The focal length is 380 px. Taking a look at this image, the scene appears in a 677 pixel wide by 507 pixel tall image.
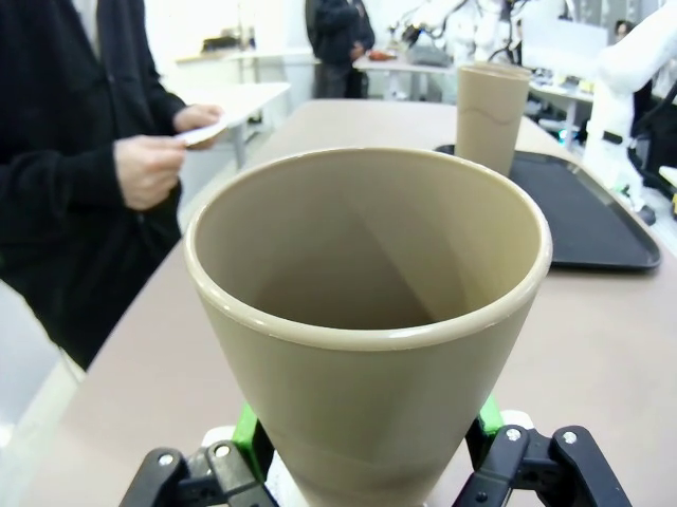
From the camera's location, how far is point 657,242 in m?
0.37

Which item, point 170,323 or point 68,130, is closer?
point 170,323

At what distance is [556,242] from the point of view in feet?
1.22

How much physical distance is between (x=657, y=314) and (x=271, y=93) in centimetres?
118.3

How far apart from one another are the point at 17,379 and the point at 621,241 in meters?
1.83

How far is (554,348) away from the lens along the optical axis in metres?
0.26

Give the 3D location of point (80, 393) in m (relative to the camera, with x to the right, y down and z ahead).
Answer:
(-0.184, 0.096, 0.220)

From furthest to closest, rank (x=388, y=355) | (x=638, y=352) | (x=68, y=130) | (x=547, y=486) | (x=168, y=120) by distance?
1. (x=168, y=120)
2. (x=68, y=130)
3. (x=638, y=352)
4. (x=547, y=486)
5. (x=388, y=355)

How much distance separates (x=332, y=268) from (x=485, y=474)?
0.08 m

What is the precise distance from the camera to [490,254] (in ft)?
0.33

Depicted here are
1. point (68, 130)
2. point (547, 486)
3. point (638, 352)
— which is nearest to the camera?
point (547, 486)

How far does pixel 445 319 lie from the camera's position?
12.5cm

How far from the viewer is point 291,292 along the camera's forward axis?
0.12 m

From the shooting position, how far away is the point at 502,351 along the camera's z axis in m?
0.07

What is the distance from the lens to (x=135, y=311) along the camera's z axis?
0.966ft

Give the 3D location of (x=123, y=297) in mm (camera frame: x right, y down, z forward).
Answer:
(-326, 57, 519)

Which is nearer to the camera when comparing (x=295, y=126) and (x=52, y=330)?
(x=52, y=330)

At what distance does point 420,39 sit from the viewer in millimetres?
2077

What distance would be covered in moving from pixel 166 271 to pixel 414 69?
193.4 centimetres

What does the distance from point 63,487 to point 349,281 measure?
8.48 inches

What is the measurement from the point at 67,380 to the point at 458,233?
157.6cm

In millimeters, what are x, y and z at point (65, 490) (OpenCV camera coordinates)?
(-164, 139, 157)
